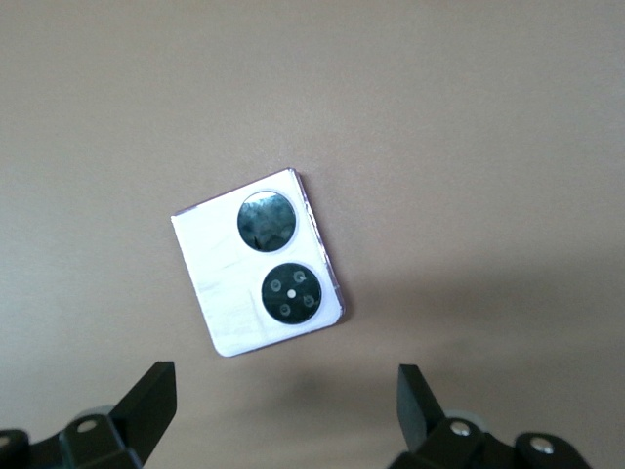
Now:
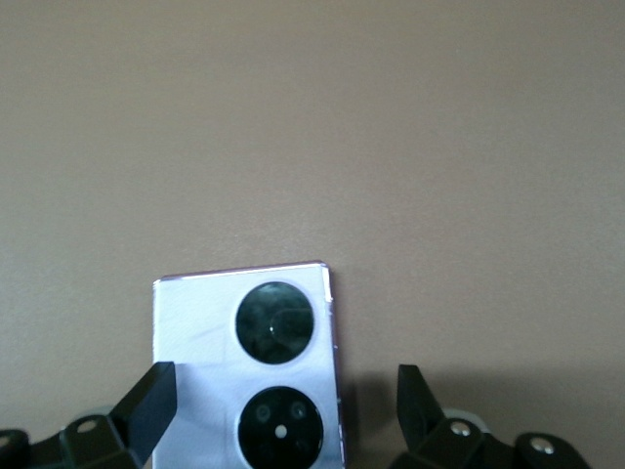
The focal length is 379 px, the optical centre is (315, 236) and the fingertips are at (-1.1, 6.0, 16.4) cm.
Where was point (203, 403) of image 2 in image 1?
[233, 290]
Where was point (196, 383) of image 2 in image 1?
[224, 279]
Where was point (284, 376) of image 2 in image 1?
[284, 257]
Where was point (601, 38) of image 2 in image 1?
out of view
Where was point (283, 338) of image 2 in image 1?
[275, 230]
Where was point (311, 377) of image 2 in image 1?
[302, 252]
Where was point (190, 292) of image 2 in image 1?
[200, 217]
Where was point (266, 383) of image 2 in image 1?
[273, 264]
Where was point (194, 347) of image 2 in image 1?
[215, 255]
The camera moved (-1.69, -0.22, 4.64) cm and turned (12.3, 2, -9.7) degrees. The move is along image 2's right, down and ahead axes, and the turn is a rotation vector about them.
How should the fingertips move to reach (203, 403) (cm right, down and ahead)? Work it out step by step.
Same point in image 1: (233, 290)
Lens distortion: small
Corrected for the turn = (233, 290) rotated by (-12.3, -2, 9.7) degrees = (199, 360)
Parallax in y = 360 - 403 = -43 px
Pixels from centre = 360 - 236 = 124 px
Depth = (focal length · move down - pixels from centre · move ahead) / parallax = (379 · (-0.22) - 124 · 4.64) / (-43) = (-83.38 - 575.36) / (-43) = -658.74 / (-43) = 15.3 cm
Right of the camera = (x - centre x) · depth / focal length = (203 - 315) · 15.3 / 379 = -4.5 cm
Down from the camera = (y - centre y) · depth / focal length = (403 - 236) · 15.3 / 379 = 6.7 cm
Offset = (right, down, depth) - fingertips = (-4.5, 6.7, 15.3) - (-1.1, 6.0, 16.4) = (-3.4, 0.7, -1.1) cm
Would closing now pinch that exact spot? maybe
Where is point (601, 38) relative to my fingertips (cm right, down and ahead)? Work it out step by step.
Same point in image 1: out of view, so can't triangulate
Depth by eye ≈ 18.5 cm
Right of the camera = (x - centre x) · depth / focal length = (601 - 315) · 18.5 / 379 = 14.0 cm
Down from the camera = (y - centre y) · depth / focal length = (38 - 236) · 18.5 / 379 = -9.7 cm
Offset = (right, down, depth) - fingertips = (14.0, -9.7, 18.5) - (-1.1, 6.0, 16.4) = (15.1, -15.7, 2.1) cm
Would closing now pinch that exact spot? no
